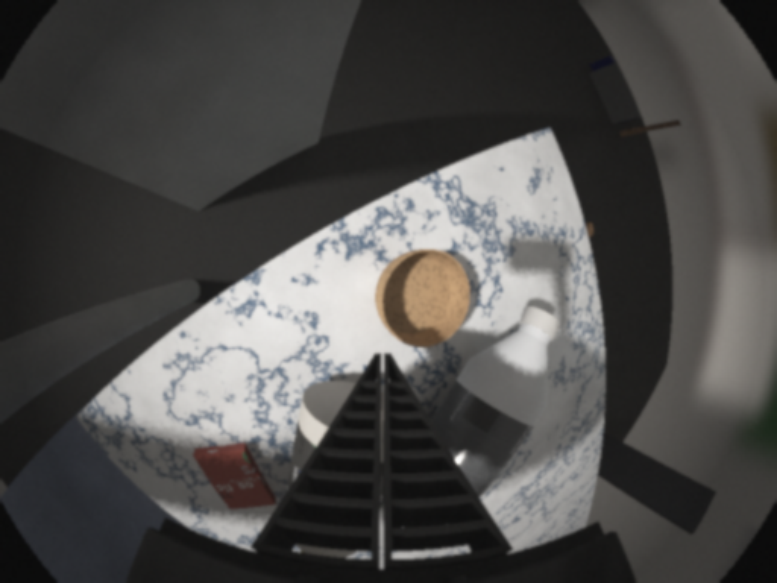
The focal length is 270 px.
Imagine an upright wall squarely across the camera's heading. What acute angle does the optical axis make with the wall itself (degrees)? 20
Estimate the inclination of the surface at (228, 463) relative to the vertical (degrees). 90
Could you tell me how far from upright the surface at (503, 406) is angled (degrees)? 48
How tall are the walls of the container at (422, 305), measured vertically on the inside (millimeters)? 19
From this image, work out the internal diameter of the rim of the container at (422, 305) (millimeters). 58
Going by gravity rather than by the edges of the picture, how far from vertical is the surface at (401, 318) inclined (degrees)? 90
